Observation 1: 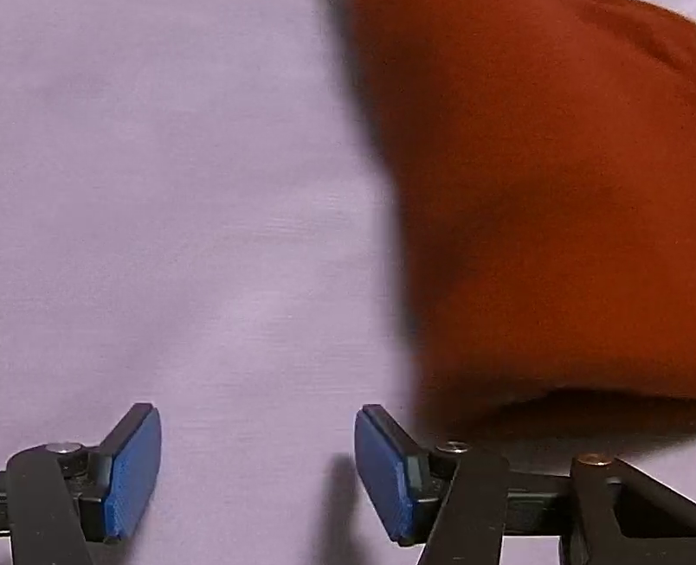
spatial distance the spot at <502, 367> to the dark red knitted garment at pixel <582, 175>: 7.0 centimeters
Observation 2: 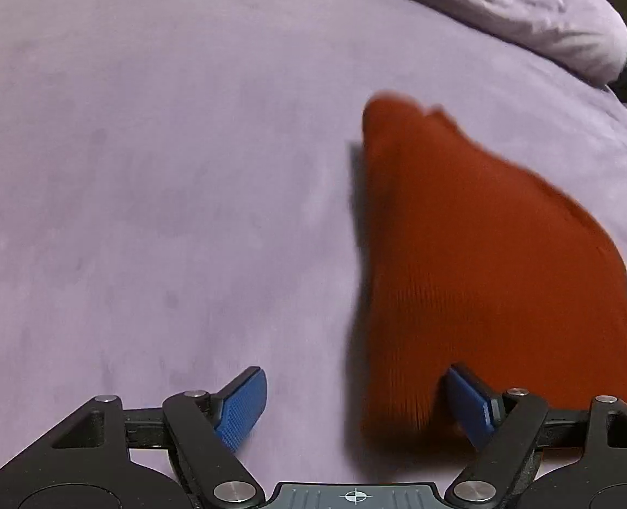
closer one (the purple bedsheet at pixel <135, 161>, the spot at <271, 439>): the spot at <271, 439>
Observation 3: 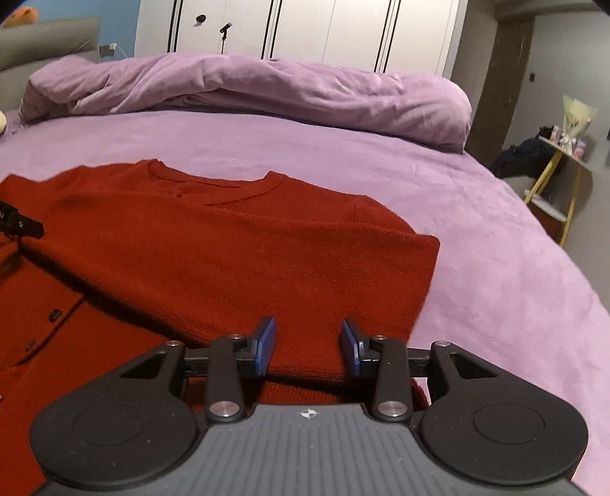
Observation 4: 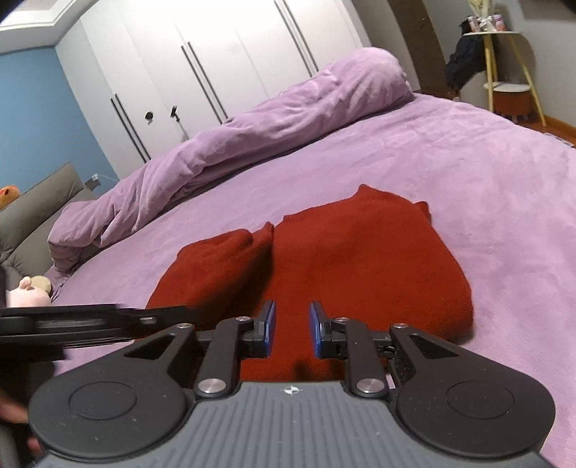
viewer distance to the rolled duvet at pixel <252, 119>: 74.1 centimeters
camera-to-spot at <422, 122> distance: 49.7 centimeters
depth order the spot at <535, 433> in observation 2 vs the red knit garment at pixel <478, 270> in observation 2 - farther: the red knit garment at pixel <478, 270> in observation 2
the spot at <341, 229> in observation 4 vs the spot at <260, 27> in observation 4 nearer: the spot at <341, 229> in observation 4
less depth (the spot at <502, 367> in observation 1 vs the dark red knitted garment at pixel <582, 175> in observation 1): the spot at <502, 367> in observation 1
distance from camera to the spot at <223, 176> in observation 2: 26.4 centimeters
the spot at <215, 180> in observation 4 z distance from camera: 84.3 centimeters
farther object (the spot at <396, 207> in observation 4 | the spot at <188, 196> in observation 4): the spot at <188, 196> in observation 4
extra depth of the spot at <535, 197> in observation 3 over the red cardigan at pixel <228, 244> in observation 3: 125.0 centimeters
